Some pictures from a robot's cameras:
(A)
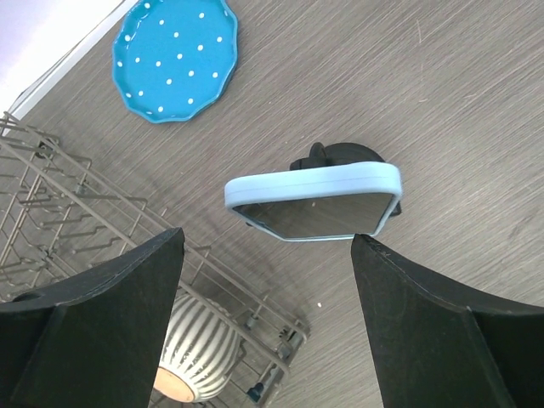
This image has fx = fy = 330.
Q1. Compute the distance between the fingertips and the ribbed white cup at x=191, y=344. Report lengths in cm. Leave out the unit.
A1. 19.9

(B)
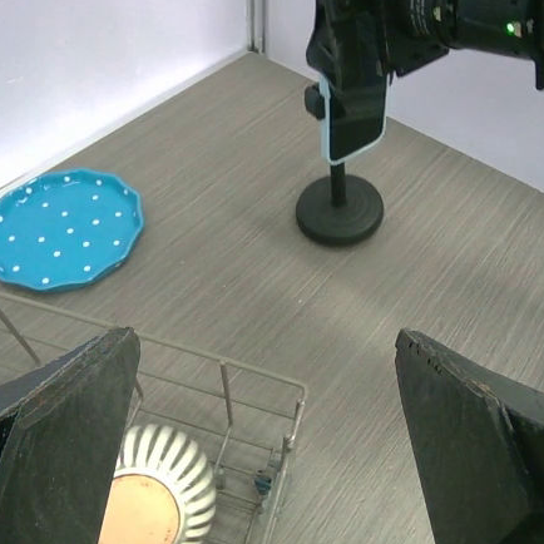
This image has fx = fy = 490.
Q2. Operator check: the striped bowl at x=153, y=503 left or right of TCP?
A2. left

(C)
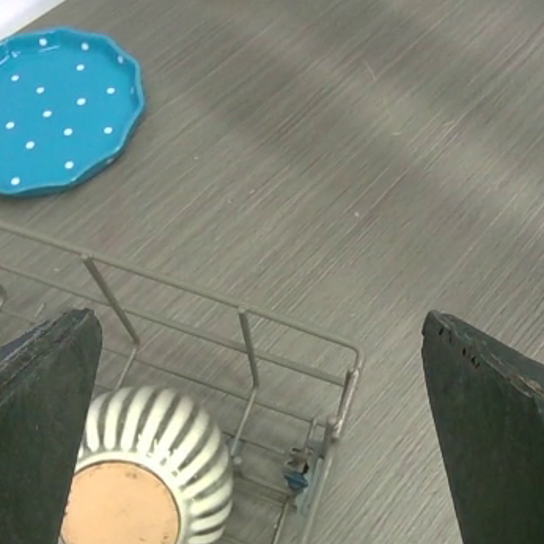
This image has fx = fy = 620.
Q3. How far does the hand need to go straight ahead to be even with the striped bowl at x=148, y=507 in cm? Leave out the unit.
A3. 1.0

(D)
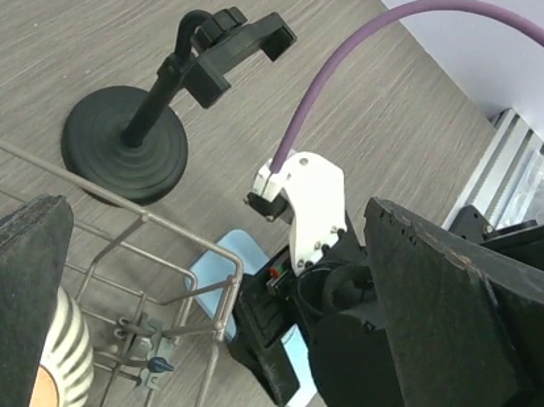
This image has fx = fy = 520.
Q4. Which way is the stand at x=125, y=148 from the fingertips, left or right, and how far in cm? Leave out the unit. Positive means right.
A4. -8.2

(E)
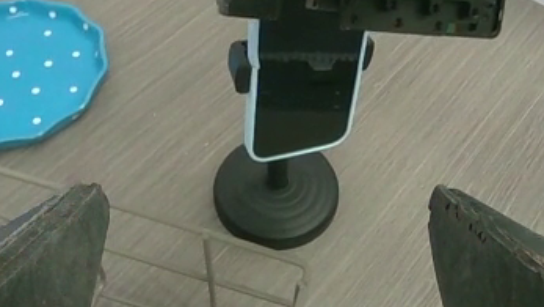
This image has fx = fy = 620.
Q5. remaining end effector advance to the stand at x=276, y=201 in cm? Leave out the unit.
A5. 20.8

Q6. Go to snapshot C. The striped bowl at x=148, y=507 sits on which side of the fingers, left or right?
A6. left

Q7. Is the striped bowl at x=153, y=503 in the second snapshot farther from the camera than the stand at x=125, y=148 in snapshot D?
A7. No.

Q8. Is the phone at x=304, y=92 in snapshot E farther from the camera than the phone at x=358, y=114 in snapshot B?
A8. No.

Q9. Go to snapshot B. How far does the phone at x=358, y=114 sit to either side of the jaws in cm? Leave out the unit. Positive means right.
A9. +8.3

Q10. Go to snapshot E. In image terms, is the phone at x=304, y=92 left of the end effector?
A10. No.

